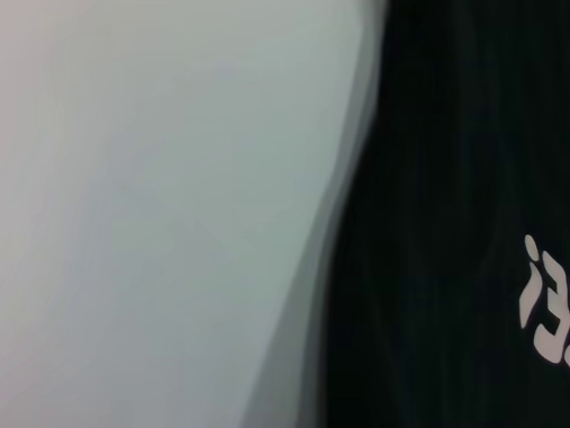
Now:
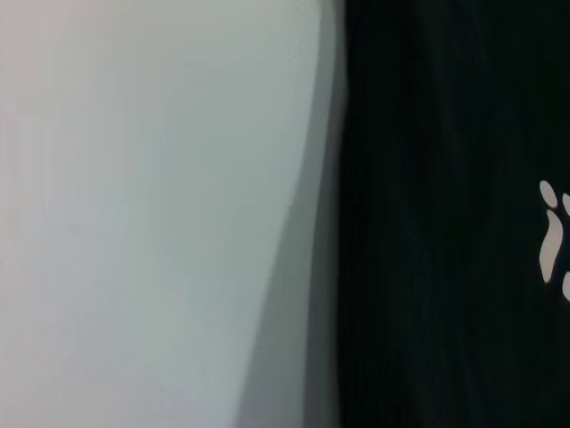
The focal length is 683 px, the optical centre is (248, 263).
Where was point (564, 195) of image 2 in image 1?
[545, 252]
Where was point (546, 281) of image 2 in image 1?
[523, 326]
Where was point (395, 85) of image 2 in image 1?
[421, 111]
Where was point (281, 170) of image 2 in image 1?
[310, 167]
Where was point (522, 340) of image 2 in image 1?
[496, 377]
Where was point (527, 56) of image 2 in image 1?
[529, 117]
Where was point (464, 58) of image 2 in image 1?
[479, 103]
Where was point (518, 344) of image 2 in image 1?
[492, 379]
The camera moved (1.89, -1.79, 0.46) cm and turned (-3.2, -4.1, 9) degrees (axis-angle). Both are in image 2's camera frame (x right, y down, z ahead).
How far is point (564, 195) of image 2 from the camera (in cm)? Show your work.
Same point in image 1: (545, 252)
Lens distortion: small
Without the rotation = (545, 252) rotated by (3.2, 4.1, -9) degrees = (598, 161)
Shift in x = 598 - 564 = 34 px
Pixels from centre = 598 - 248 = 350 px
Depth = (focal length · move right - pixels from centre · move ahead) / shift = (683 · 1.89 - 350 · 0.46) / 34 = (1290.87 - 161) / 34 = 1129.87 / 34 = 33.2 cm
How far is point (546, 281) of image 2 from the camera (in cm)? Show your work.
Same point in image 1: (523, 326)
Lens distortion: small
Without the rotation = (523, 326) rotated by (3.2, 4.1, -9) degrees = (585, 240)
Shift in y = 240 - 281 = -41 px
Pixels from centre = 240 - 263 = -23 px
Depth = (focal length · move down - pixels from centre · move ahead) / shift = (683 · (-1.79) - (-23) · 0.46) / (-41) = (-1222.57 - (-10.58)) / (-41) = -1211.99 / (-41) = 29.6 cm
